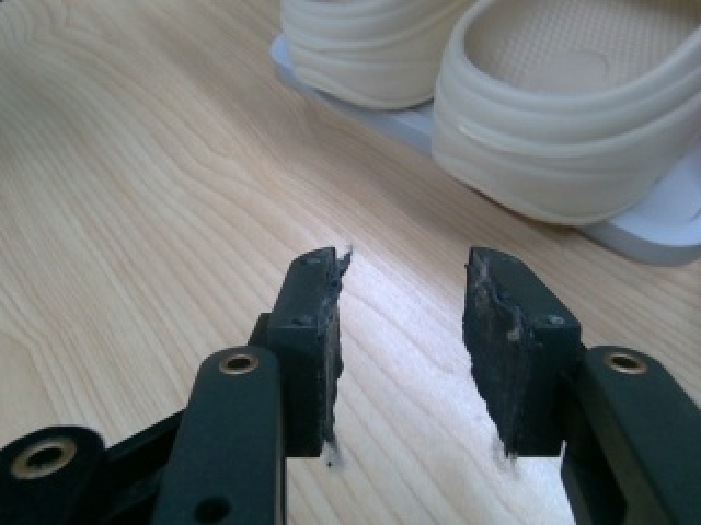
Query: So how far away from us is the spot at pixel (658, 235) in this picture, in centimeters?
Result: 16.5 cm
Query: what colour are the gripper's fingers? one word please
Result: black
Query: Let me know the depth of the spot at (550, 502). [centimeters]
Result: 13.7 cm
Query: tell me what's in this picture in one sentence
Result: an open black gripper with worn pads is over a light wood-grain surface, with a pair of cream shoes on a pale base behind it.
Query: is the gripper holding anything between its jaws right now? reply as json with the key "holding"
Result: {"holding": false}
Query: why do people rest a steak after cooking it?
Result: so it keeps its juices
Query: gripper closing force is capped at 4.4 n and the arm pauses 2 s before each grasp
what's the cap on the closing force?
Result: the closing force is capped at 4.4 n.
